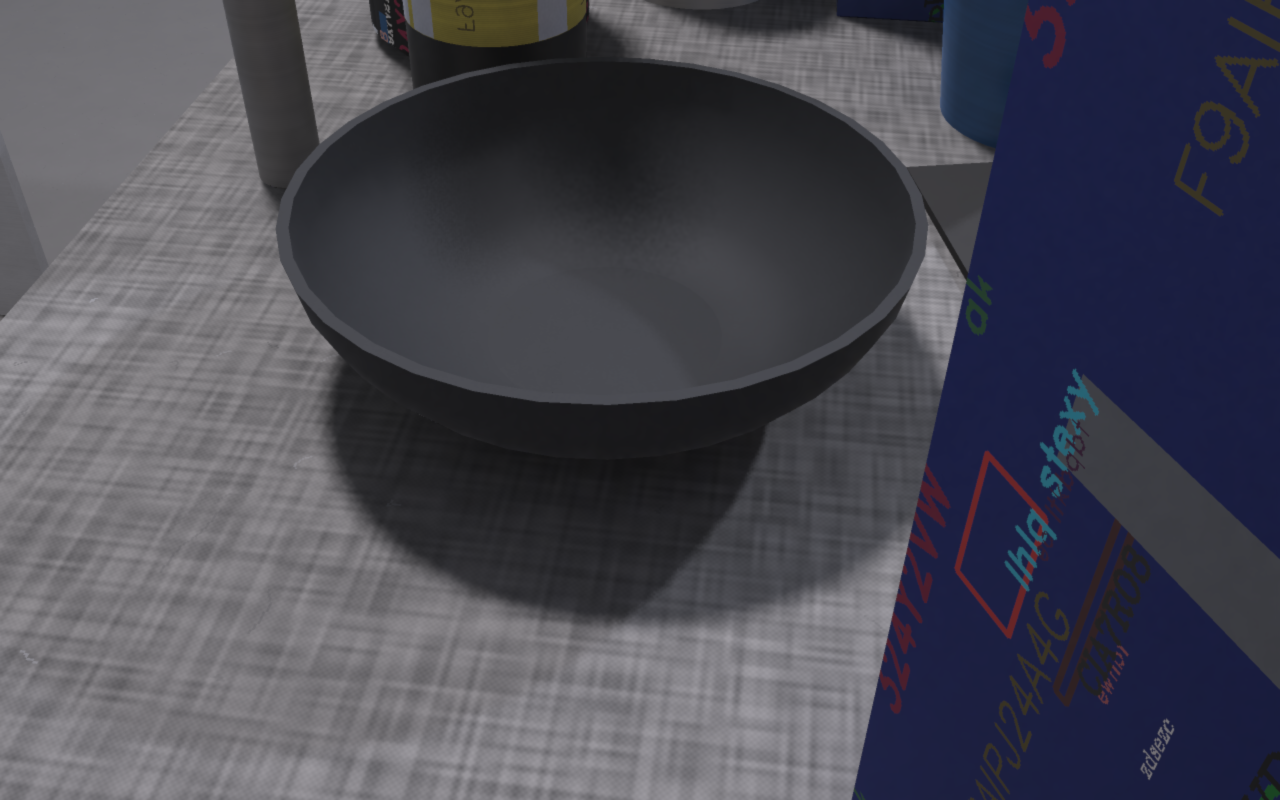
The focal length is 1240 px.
> How far back from the spot at pixel (1095, 779) is the spot at pixel (366, 760) along the optical axis, in cm?
9.2
> How far back from the spot at pixel (1009, 200) is the spot at pixel (437, 711) along the optical axis, in cm?
11.2
> How far back from the spot at pixel (656, 414) is the bowl seen at (602, 252) along the optical axis, in cm?
11.3
> Kindly provide the distance between the bowl seen at (602, 252) and the spot at pixel (1095, 779). Answer in cm.
24.5
> The spot at pixel (569, 9) — depth, in cm?
39.6
